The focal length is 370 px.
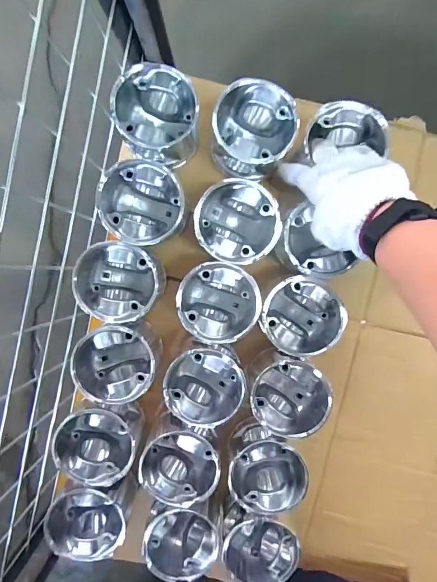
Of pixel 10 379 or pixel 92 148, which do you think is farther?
pixel 92 148

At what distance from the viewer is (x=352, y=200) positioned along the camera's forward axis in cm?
35.8

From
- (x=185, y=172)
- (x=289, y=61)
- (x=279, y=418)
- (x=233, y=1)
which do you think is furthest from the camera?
(x=289, y=61)

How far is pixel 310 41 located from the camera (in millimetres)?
856

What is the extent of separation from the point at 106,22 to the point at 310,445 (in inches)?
22.54

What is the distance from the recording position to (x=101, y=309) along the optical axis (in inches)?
16.19

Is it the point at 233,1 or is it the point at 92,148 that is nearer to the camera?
the point at 92,148

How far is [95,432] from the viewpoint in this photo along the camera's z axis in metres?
0.472

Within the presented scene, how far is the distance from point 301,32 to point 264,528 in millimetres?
989

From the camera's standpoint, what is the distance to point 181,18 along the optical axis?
0.775m

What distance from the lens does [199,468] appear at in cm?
48.1

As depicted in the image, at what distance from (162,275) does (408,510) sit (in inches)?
19.16

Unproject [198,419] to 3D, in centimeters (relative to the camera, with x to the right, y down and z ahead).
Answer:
(-2.4, 15.4, 43.5)

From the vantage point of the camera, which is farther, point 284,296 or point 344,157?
point 284,296

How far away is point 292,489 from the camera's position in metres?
0.447

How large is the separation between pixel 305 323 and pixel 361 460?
0.747 ft

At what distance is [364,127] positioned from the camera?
0.416m

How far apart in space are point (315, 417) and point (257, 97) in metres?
0.378

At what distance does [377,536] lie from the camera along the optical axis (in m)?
0.534

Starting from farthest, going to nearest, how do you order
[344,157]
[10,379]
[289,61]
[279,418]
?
1. [289,61]
2. [279,418]
3. [344,157]
4. [10,379]

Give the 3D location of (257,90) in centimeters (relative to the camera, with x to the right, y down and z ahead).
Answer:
(4.3, -22.3, 40.6)

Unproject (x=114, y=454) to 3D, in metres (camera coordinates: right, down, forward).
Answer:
(-0.130, 0.204, 0.455)

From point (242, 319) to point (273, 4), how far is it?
75.0 centimetres
